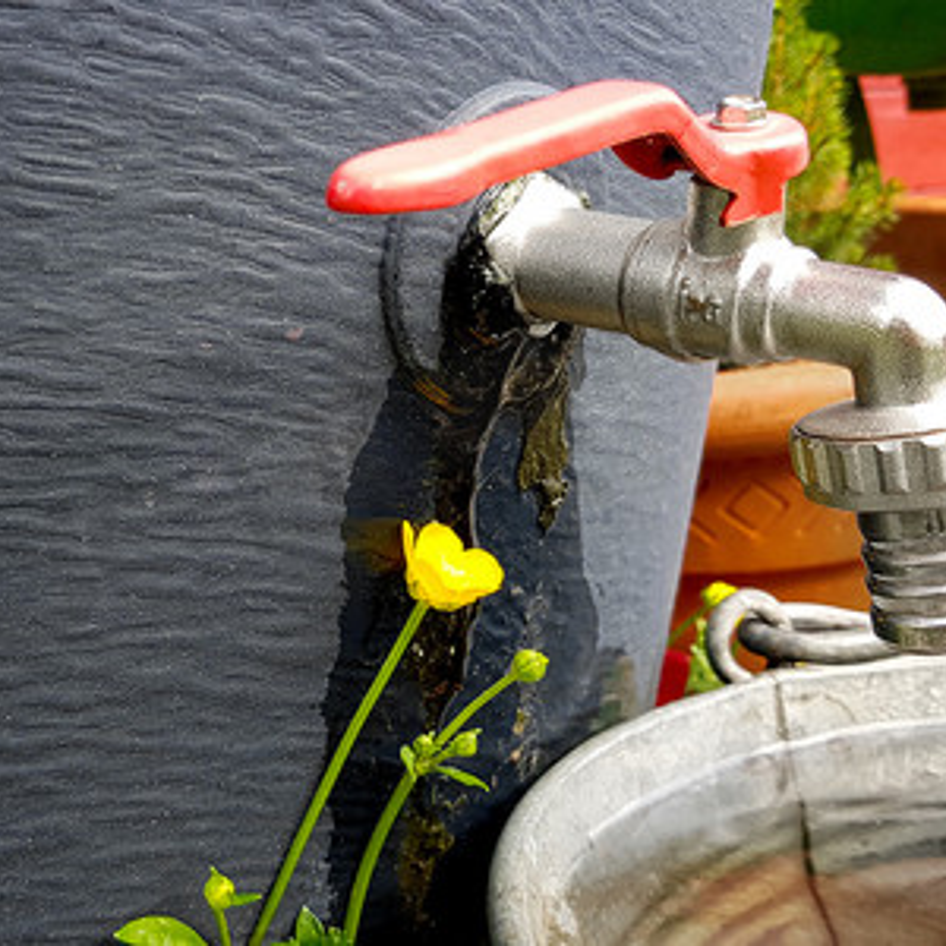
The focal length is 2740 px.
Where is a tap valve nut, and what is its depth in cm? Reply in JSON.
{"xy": [922, 452], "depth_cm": 39.4}
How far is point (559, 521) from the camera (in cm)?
48.4
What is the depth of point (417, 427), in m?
0.45
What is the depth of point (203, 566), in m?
0.43
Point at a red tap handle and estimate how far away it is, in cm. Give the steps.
Pixel: (572, 137)
Opposite edges: (332, 175), (805, 137)
Size in the image = √((805 − 332)² + (175 − 137)²) = 475 px
Actual size ≈ 6.9 cm
Distance = focal length × actual size ÷ size in the image = 2740 × 6.9 ÷ 475 = 39.8 cm
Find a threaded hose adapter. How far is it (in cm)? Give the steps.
Pixel: (928, 502)
Opposite edges: (919, 408), (941, 648)
Size in the image = √((941 − 919)² + (648 − 408)²) = 241 px
Actual size ≈ 3.5 cm
Distance = focal length × actual size ÷ size in the image = 2740 × 3.5 ÷ 241 = 39.8 cm
